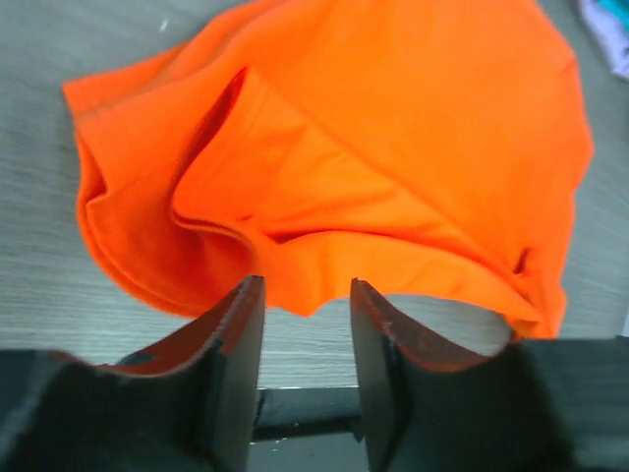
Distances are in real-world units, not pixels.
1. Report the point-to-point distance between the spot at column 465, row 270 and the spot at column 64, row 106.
My estimate is 32.3 cm.
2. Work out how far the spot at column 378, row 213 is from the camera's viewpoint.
I'd estimate 30.4 cm.
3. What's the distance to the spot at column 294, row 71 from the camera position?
Depth: 24.9 cm.
